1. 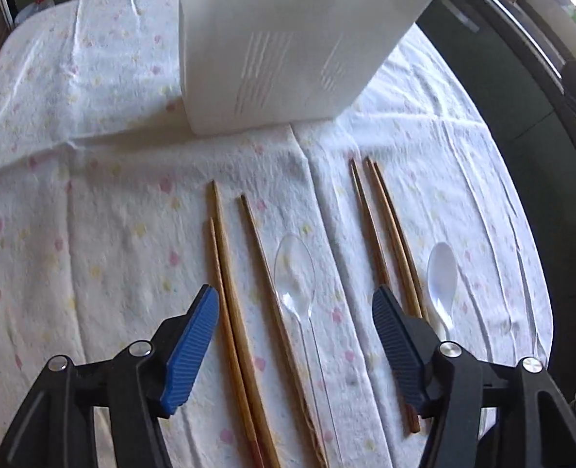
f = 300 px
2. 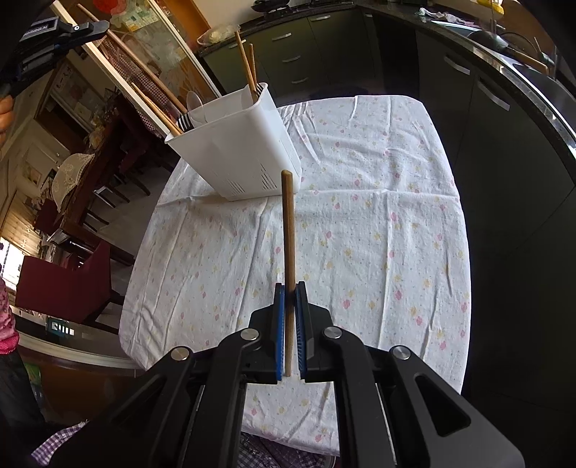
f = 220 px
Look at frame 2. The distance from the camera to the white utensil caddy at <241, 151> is 0.252 m.
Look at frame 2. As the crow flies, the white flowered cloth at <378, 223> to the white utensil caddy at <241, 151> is 0.192 m.
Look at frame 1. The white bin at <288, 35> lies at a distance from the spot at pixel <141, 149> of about 0.128 m.
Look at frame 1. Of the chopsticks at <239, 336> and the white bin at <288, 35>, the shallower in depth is the white bin.
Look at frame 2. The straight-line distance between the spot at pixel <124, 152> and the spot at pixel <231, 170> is 2.856 m.
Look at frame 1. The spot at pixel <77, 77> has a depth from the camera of 0.191 m.
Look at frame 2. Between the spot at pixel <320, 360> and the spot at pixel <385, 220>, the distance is 0.230 m.
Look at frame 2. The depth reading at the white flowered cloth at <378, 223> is 0.263 m.
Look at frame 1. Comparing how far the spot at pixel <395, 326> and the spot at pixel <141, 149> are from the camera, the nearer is the spot at pixel <395, 326>.
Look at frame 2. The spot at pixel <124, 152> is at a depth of 2.115 m.
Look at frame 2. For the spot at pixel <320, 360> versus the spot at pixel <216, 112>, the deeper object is the spot at pixel <216, 112>.
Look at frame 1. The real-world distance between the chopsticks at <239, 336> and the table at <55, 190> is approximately 0.165 m.
